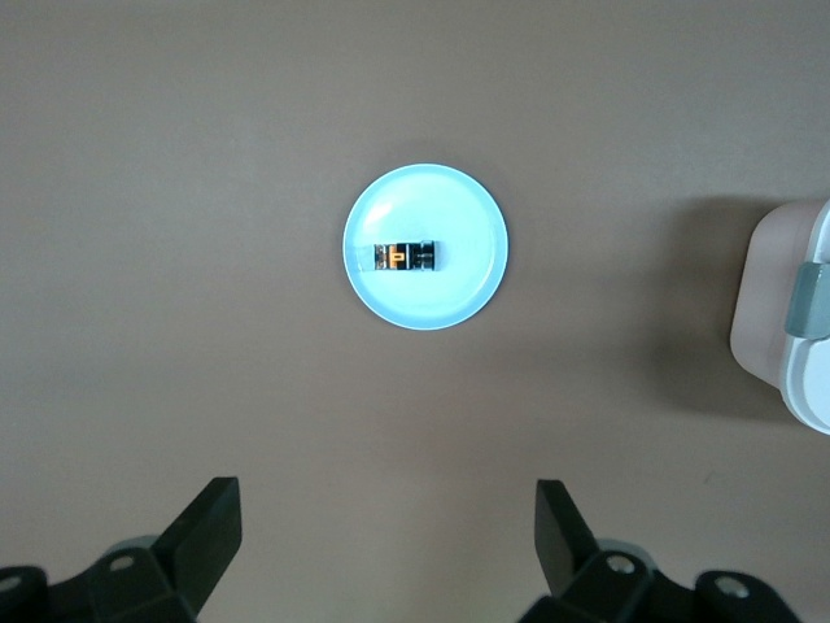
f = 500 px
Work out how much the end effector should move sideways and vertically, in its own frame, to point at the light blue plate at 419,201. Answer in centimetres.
1.0 centimetres right; 15.6 centimetres up
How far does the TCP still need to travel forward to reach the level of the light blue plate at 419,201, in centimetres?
~42.1 centimetres
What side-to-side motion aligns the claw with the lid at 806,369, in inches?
13.7 inches right
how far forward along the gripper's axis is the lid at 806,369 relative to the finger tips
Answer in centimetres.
~27.2 centimetres
